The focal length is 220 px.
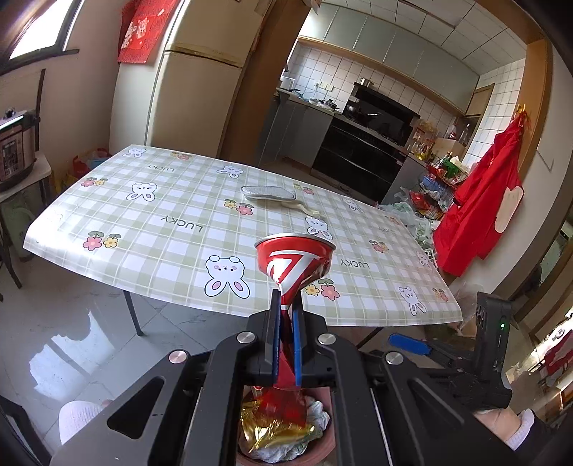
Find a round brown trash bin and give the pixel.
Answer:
(318,456)

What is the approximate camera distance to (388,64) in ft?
5.622

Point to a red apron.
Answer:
(476,212)

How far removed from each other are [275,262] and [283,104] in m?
1.801

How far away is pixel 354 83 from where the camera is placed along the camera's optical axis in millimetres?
2109

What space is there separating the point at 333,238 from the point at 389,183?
2.019 metres

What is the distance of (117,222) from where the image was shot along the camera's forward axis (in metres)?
0.351

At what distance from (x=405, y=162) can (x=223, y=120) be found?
1.895m

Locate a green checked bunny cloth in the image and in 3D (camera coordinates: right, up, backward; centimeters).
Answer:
[186,214], at (-21.6, 5.1, -45.0)

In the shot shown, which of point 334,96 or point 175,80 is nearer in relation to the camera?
point 175,80

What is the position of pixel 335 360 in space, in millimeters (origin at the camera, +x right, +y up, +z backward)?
(18, -43, -68)

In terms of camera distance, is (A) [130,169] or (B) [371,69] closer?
(A) [130,169]

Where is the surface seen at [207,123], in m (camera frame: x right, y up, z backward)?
(-0.375, 0.557, -0.922)

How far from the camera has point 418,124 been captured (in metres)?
2.103

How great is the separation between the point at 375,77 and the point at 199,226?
292.9 cm

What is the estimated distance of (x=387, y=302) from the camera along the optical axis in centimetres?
45.4

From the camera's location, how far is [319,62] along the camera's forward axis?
7.323ft

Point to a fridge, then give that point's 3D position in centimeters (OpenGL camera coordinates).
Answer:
[201, 89], at (-36.0, 63.5, -73.7)

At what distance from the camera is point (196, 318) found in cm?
75.9

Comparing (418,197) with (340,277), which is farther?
(418,197)

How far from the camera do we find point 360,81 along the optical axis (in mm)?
2106
